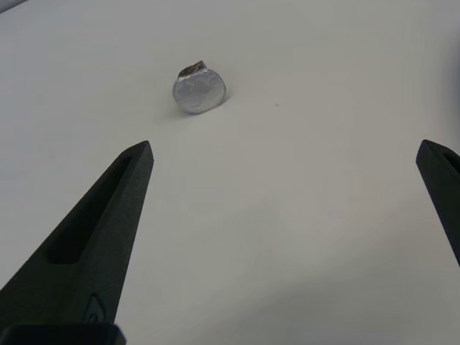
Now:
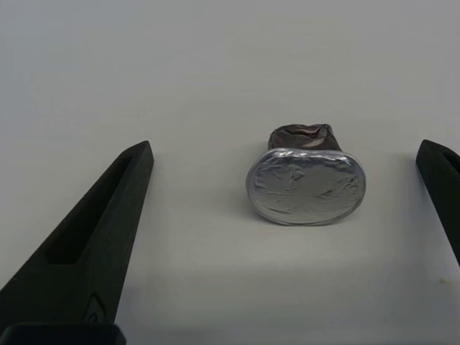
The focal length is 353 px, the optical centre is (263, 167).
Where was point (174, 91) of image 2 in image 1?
[130, 78]
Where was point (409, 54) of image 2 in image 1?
[238, 7]
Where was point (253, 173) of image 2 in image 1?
[177, 94]
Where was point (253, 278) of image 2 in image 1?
[201, 141]
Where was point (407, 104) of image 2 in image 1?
[245, 34]
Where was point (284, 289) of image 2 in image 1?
[215, 140]
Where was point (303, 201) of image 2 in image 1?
[204, 98]
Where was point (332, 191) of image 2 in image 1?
[212, 88]
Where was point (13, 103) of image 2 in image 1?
[56, 118]
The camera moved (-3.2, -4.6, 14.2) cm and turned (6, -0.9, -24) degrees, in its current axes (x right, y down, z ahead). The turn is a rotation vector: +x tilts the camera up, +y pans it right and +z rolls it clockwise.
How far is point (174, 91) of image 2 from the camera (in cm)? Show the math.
Match in image 1: (130, 78)
Lens distortion: small
With the camera's turn undone = (130, 78) rotated by (-6, 0.9, 24) degrees = (178, 72)
Parallax in y = 72 - 91 = -19 px
Pixels from centre = 72 - 167 = -95 px
Depth = (focal length * move down - pixels from centre * move ahead) / parallax = (353 * (-4.6) - (-95) * 14.2) / (-19) = (-1623.8 - (-1349)) / (-19) = -274.8 / (-19) = 14.5 cm
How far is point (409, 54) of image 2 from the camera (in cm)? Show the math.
Match in image 1: (238, 7)
Lens distortion: small
With the camera's turn undone = (238, 7) rotated by (-6, 0.9, 24) degrees = (301, 53)
Parallax in x = 301 - 409 = -108 px
Pixels from centre = 301 - 263 = 38 px
Depth = (focal length * move right - pixels from centre * move ahead) / parallax = (353 * (-3.2) - 38 * 14.2) / (-108) = (-1129.6 - 539.6) / (-108) = -1669.2 / (-108) = 15.5 cm
